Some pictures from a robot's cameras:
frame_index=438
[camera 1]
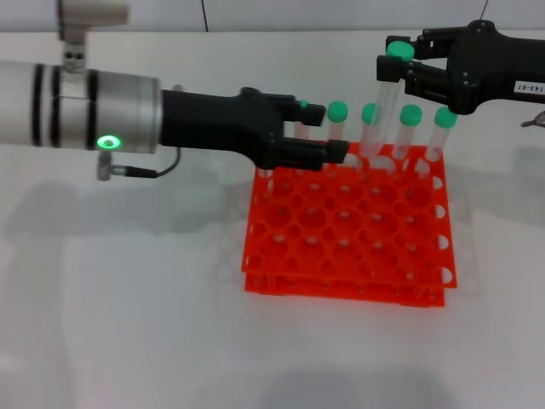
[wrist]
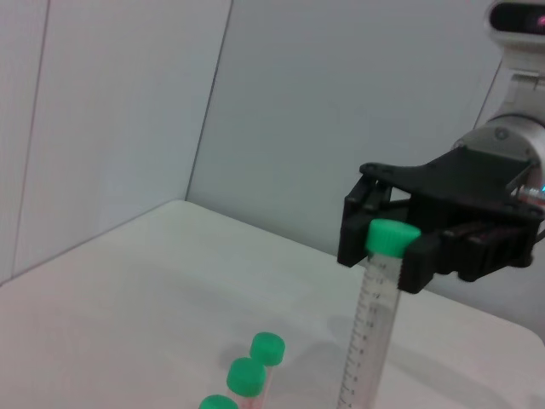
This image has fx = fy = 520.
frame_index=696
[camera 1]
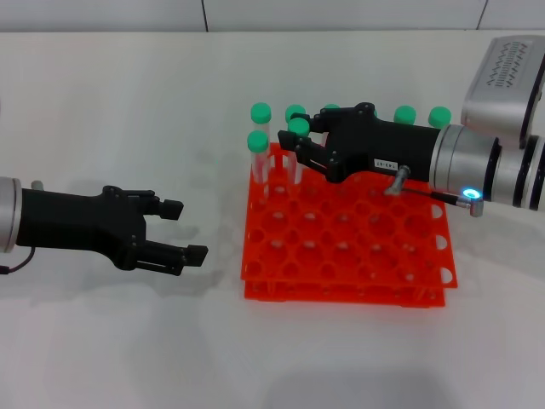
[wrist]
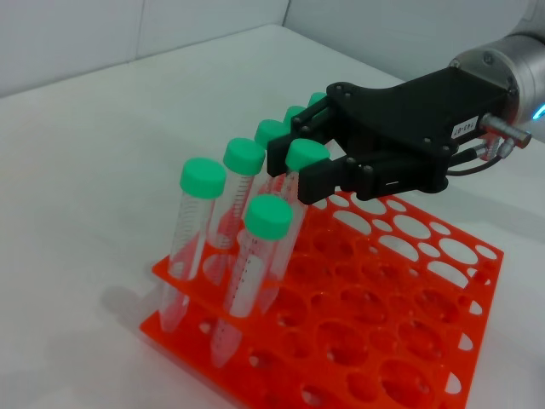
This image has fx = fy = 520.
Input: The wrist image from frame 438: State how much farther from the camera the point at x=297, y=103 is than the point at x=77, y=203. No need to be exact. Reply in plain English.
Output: It's 20 centimeters farther away.
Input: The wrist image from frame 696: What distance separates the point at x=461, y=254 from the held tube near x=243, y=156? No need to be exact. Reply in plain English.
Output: Around 27 centimeters, point to point.
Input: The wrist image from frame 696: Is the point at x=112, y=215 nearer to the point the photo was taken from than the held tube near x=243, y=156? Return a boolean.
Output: False
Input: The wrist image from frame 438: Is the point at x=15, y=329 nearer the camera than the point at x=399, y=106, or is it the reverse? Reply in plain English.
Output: It's the point at x=15, y=329.
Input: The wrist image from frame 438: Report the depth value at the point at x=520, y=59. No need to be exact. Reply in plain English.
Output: I'd estimate 33 centimeters.
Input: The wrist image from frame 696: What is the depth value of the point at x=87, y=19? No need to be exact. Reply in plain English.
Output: The depth is 50 centimeters.
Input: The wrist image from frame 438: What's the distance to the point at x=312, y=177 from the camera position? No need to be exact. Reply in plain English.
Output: Close to 79 centimeters.
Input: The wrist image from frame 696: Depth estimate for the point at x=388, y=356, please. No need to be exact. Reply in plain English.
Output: Its depth is about 27 centimeters.
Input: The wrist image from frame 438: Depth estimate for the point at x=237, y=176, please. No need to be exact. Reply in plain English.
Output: Its depth is about 82 centimeters.
